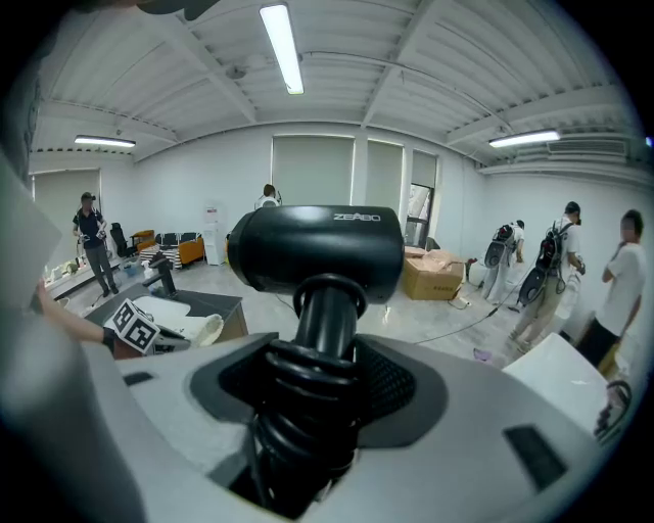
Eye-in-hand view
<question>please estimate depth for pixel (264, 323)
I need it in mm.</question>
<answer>1522 millimeters</answer>
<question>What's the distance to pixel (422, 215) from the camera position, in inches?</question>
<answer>122.7 inches</answer>
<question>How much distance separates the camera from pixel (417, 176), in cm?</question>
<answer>268.3 centimeters</answer>
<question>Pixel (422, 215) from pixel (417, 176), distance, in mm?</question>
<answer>905 millimeters</answer>
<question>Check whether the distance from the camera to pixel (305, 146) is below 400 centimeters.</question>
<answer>yes</answer>
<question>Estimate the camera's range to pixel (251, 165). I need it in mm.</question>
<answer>2536 millimeters</answer>
